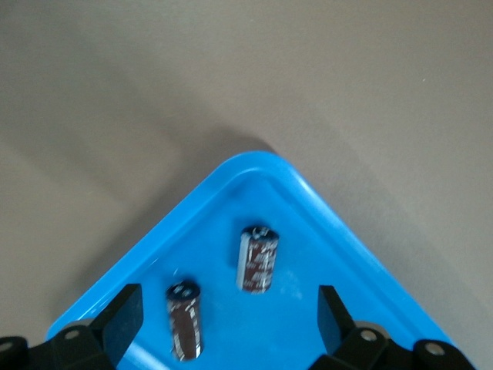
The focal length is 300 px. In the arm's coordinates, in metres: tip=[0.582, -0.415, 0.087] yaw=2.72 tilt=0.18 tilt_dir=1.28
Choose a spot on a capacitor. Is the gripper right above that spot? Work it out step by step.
Capacitor: at (259, 239)
Where the gripper would land: (233, 233)
Error right in the image ≈ 0.019 m
Error up in the image ≈ 0.005 m, ignoring height (the point only appears below the landing spot because of the viewpoint)
Image right, in the arm's axes = (cos(yaw), sin(yaw)) = (cos(2.72), sin(2.72)) = (-0.912, 0.409)
Image up, in the arm's axes = (-sin(yaw), cos(yaw)) = (-0.409, -0.912)
Move = error right · image right + error up · image up = 0.019 · (-0.912, 0.409) + 0.005 · (-0.409, -0.912) = (-0.019, 0.003) m
Target = tip + move = (0.582, -0.415) + (-0.019, 0.003) = (0.563, -0.412) m
Length of the move = √((-0.019)² + 0.003²) = 0.019 m
Lined up (within 0.02 m)? 0.019 < 0.02, so yes
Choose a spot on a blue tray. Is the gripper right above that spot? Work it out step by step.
Blue tray: at (267, 331)
Where the gripper would land: (233, 233)
Error right in the image ≈ 0.028 m
Error up in the image ≈ -0.104 m
Image right, in the arm's axes = (cos(yaw), sin(yaw)) = (cos(2.72), sin(2.72)) = (-0.912, 0.409)
Image up, in the arm's axes = (-sin(yaw), cos(yaw)) = (-0.409, -0.912)
Move = error right · image right + error up · image up = 0.028 · (-0.912, 0.409) + (-0.104) · (-0.409, -0.912) = (0.017, 0.106) m
Target = tip + move = (0.582, -0.415) + (0.017, 0.106) = (0.599, -0.309) m
Length of the move = √(0.017² + 0.106²) = 0.107 m
Lined up (within 0.02 m)? 0.107 ≥ 0.02, so no
